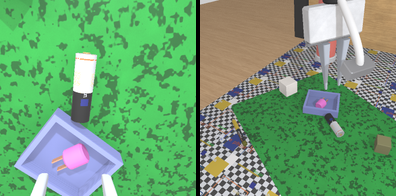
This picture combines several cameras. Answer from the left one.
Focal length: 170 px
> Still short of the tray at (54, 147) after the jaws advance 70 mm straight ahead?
Yes.
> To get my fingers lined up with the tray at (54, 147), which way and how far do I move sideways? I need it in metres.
Left by 0.029 m.
